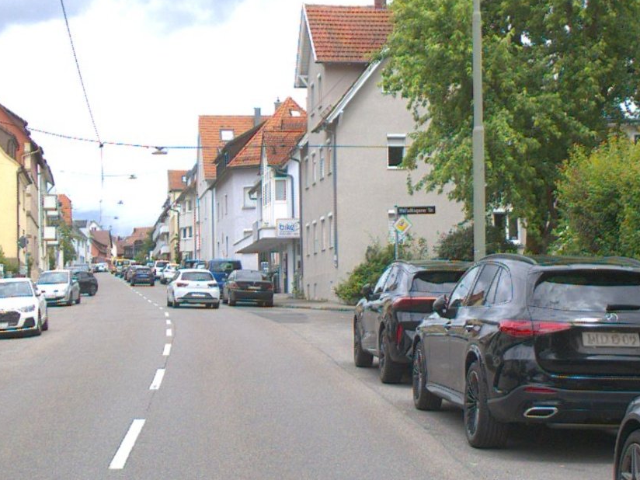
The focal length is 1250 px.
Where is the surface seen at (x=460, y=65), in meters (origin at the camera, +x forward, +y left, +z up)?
(33.81, -3.80, 4.47)

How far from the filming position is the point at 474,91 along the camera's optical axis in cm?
3468

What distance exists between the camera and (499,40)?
3655cm

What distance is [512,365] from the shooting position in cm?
1019

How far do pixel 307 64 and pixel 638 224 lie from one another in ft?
130

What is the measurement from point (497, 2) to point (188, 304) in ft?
52.9

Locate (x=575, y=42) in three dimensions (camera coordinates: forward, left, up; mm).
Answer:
(34206, -6944, 5124)

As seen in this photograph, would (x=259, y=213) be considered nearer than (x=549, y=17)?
No

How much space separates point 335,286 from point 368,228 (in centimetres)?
277

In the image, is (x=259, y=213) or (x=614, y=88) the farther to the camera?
(x=259, y=213)

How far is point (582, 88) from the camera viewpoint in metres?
33.6

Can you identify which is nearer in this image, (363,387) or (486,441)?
(486,441)

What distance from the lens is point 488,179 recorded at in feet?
117

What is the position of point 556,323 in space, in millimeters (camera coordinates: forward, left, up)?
(10222, -1924, -650)

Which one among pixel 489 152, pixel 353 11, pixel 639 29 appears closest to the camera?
pixel 489 152

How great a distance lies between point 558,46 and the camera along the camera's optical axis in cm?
3466

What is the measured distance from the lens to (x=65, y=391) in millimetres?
15422

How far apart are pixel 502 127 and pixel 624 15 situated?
5027 millimetres

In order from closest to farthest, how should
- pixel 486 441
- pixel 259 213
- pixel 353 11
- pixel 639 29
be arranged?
pixel 486 441 → pixel 639 29 → pixel 353 11 → pixel 259 213

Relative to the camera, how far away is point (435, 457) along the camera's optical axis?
9.80 meters

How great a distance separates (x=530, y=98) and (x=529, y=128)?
5.09 feet

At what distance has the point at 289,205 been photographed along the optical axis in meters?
65.9

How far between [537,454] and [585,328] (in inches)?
42.2
